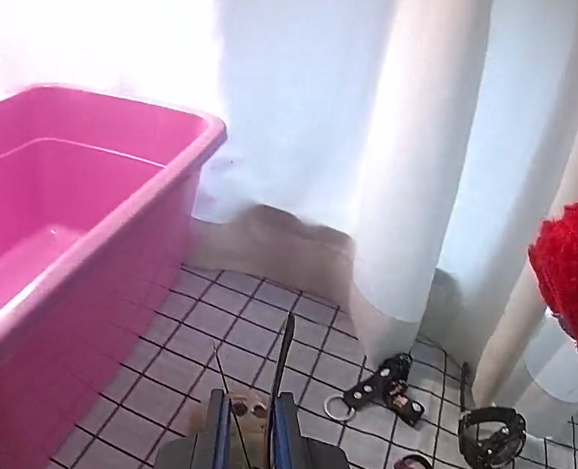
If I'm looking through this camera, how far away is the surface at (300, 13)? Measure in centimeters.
Somewhere near 40.2 cm.
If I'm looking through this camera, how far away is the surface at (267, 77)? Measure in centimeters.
Somewhere near 43.1 cm.
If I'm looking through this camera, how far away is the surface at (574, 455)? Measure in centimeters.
Somewhere near 41.4 cm.
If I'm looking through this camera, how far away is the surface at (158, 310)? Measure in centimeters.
Somewhere near 46.4 cm.
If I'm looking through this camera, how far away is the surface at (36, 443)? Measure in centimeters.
Somewhere near 26.4 cm.
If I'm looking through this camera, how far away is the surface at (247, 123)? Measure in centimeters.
Somewhere near 45.1 cm.
